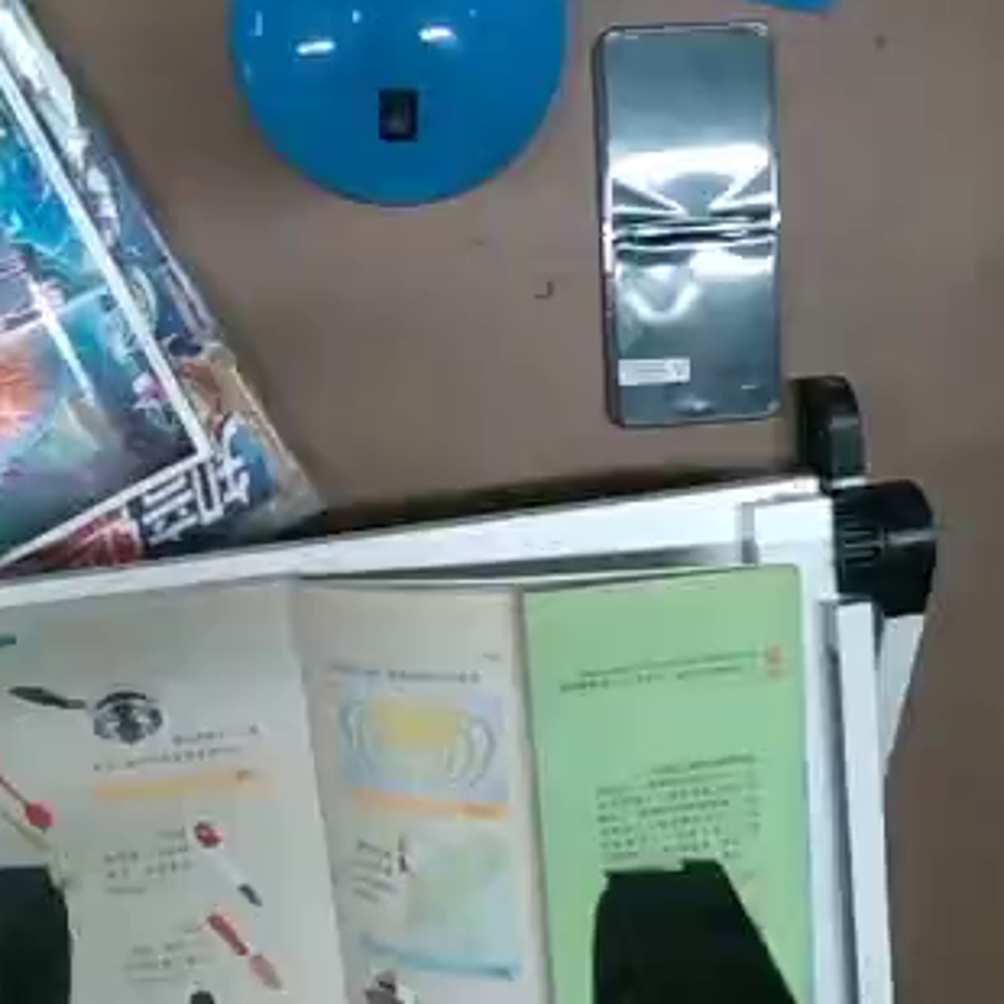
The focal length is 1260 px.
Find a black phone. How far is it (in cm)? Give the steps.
Position in the image: (684, 221)
Endpoints: (682, 24), (695, 425)
Span in pixels = √((695 - 682)² + (425 - 24)²) = 401 px
True span ≈ 16.9 cm
Depth = focal length × true span / span in pixels = 1260 × 16.9 / 401 = 53.1 cm
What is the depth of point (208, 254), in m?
0.539
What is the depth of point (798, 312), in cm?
55.1
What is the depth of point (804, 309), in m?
0.550
